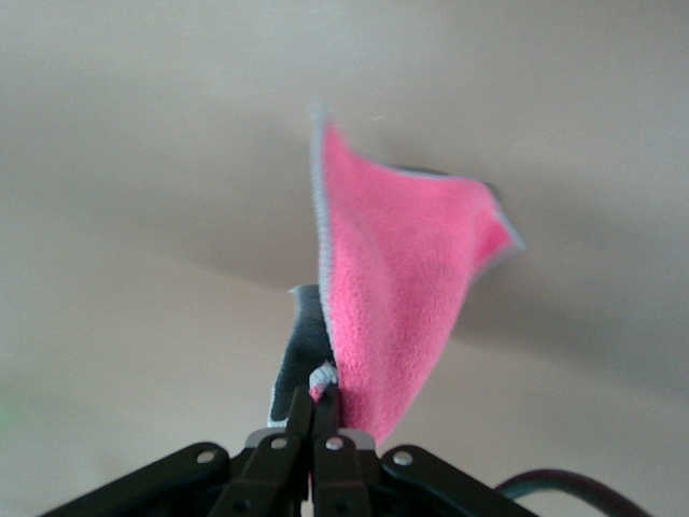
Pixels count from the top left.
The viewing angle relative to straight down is 24°.
